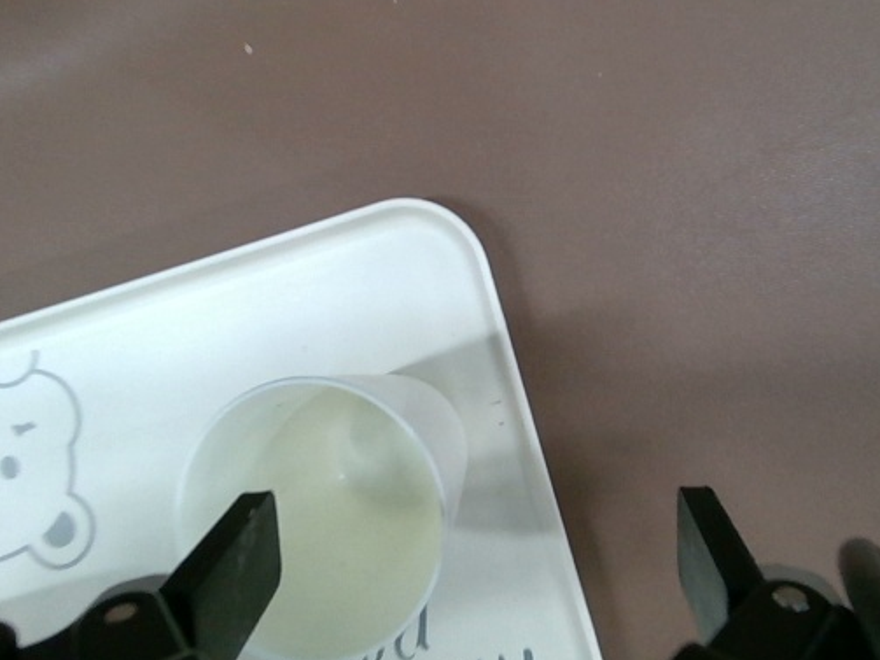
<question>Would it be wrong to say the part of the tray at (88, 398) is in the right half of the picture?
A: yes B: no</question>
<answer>A: yes</answer>
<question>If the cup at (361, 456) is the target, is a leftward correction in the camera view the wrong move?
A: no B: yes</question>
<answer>A: no</answer>
